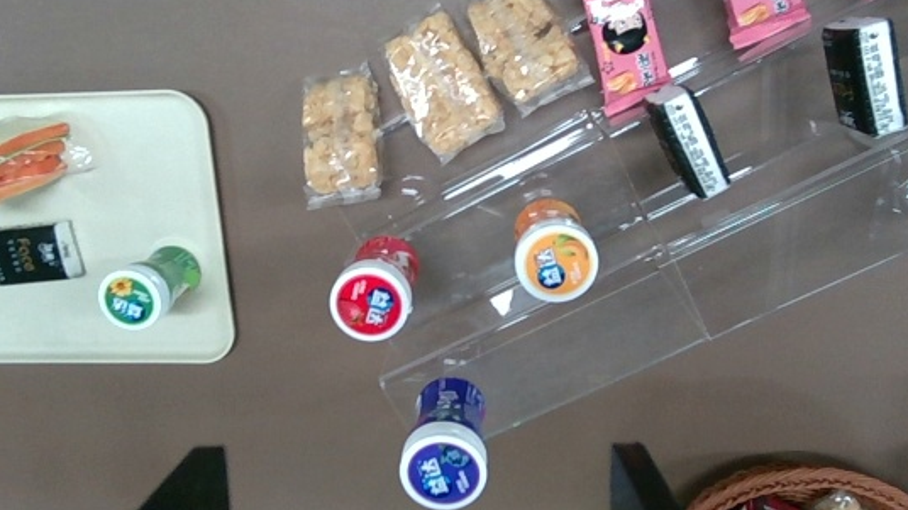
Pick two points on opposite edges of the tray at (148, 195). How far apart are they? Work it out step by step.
Physical size: about 27.0 cm
Opposite edges: (74, 94), (76, 362)
Apparent size = sqrt((76 - 74)^2 + (362 - 94)^2) = 268 px
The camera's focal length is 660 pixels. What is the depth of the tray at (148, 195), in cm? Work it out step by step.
Depth = focal length * physical size / apparent size = 660 * 27.0 / 268 = 66.5 cm
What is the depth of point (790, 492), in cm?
60.4
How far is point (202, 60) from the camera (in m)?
0.576
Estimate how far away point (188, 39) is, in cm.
57.2
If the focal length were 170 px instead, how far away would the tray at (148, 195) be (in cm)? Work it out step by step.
Depth = focal length * physical size / apparent size = 170 * 27.0 / 268 = 17.1 cm
